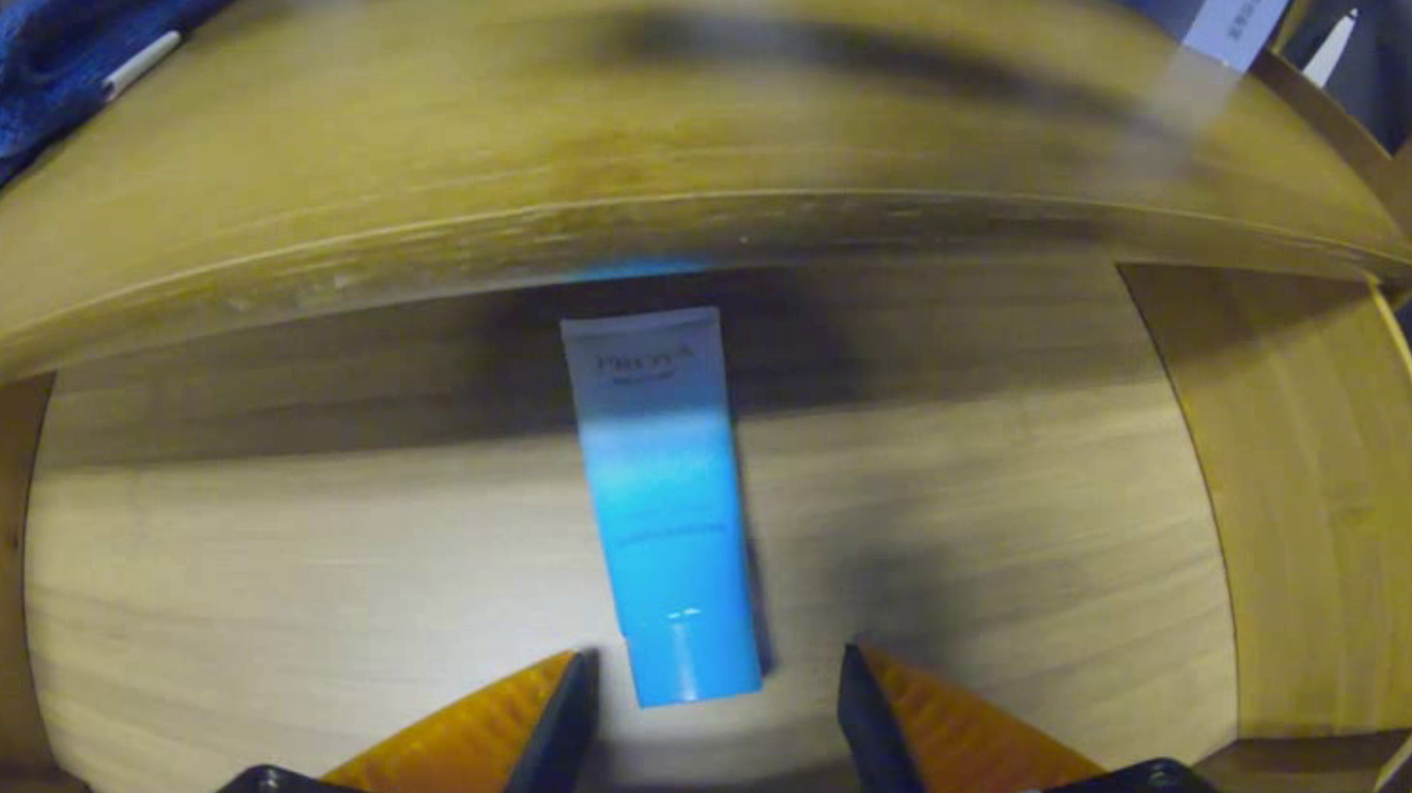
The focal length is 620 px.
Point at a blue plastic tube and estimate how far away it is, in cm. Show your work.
Location: (662, 500)
Edge pixels: (594, 516), (742, 495)
Apparent size = √((742 - 594)² + (516 - 495)²) = 149 px
True size ≈ 3.8 cm
Depth = focal length × true size / apparent size = 620 × 3.8 / 149 = 15.8 cm
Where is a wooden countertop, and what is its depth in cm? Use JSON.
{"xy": [629, 100], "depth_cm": 7.4}
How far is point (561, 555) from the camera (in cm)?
16.8
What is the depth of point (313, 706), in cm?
14.6
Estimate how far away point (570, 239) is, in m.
0.07
